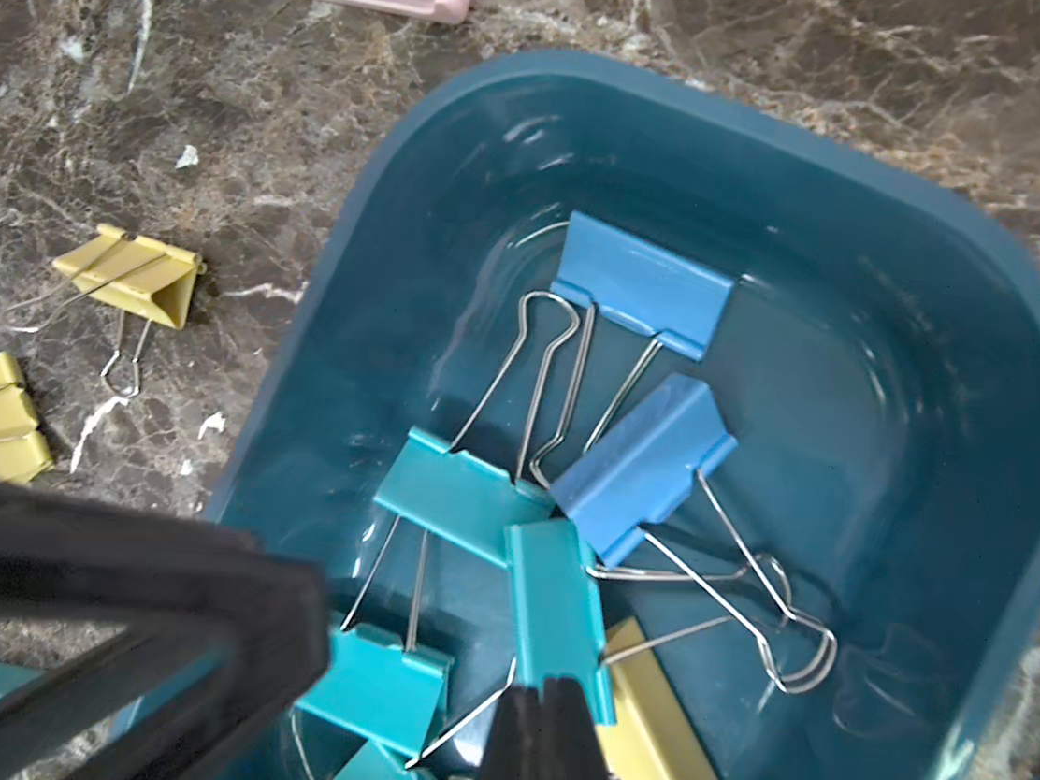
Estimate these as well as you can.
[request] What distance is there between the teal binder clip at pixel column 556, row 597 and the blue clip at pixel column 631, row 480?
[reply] approx. 3.6 centimeters
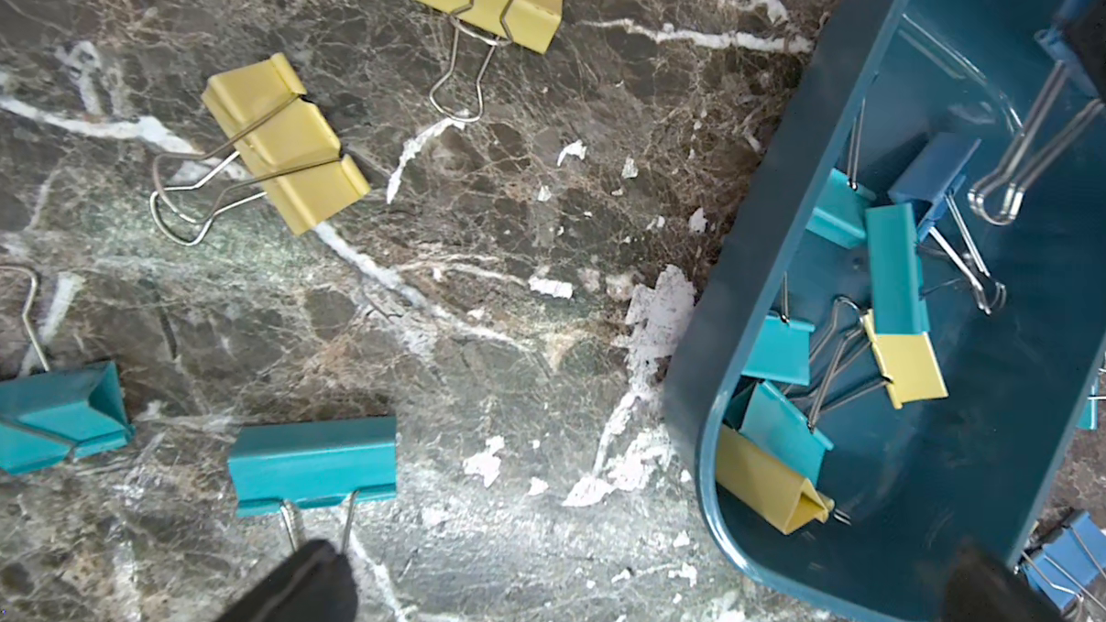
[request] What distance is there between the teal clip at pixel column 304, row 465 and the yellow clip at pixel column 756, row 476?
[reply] approx. 16.1 centimeters
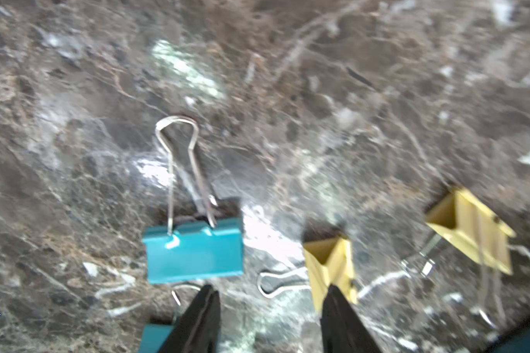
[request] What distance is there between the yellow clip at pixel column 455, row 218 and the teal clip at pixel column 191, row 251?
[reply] approx. 14.0 centimeters
